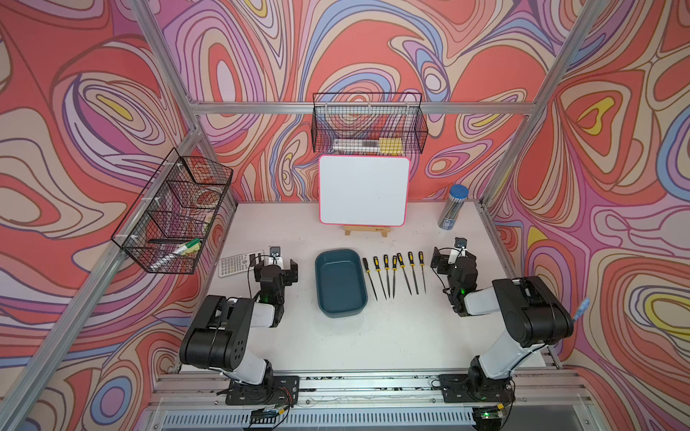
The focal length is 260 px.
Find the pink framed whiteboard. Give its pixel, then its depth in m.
(354, 190), 1.026 m
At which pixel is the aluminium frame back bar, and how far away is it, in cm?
(521, 108), 91.2 cm
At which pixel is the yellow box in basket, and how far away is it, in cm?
(388, 146), 83.5 cm
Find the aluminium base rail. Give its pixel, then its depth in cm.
(326, 400), 73.8 cm
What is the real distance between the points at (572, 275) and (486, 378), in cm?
42.0
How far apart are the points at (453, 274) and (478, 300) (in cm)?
12.5
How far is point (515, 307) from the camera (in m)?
0.50
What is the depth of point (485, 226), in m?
1.14
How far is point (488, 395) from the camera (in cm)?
68.7
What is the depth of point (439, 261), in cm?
86.7
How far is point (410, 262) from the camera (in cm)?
101.7
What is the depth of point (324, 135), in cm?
101.8
